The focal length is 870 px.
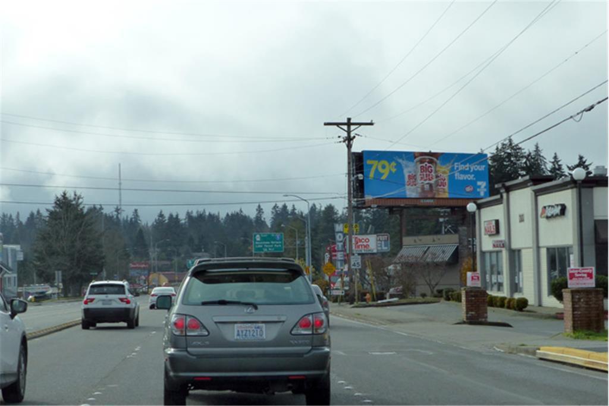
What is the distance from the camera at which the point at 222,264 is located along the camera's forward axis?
33.7 ft

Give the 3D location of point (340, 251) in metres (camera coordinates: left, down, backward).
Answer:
(-2.77, 3.70, -66.62)

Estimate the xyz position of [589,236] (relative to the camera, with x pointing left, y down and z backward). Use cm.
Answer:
(-1259, 150, -3828)

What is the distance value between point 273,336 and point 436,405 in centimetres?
286

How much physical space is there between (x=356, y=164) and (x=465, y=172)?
34.4ft

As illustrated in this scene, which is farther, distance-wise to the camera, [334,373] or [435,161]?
[435,161]

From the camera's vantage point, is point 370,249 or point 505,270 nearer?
point 505,270

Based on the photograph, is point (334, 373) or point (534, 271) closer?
point (334, 373)

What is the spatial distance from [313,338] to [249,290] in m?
0.95

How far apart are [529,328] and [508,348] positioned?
322 inches

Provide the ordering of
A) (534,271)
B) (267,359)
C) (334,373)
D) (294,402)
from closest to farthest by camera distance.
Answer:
1. (267,359)
2. (294,402)
3. (334,373)
4. (534,271)

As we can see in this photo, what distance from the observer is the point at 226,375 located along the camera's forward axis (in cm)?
960

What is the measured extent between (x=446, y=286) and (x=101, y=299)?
4915 cm

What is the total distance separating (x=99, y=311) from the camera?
2961 centimetres

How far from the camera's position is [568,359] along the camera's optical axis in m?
17.5

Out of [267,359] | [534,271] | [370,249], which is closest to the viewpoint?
[267,359]

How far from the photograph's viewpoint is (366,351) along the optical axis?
20.3 meters

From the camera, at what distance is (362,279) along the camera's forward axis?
72625mm

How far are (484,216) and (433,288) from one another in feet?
45.8

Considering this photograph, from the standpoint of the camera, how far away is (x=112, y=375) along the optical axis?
15070 millimetres

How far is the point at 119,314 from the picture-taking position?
29781 mm

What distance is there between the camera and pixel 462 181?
242ft

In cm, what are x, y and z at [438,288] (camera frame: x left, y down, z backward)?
(-1160, 736, -7500)
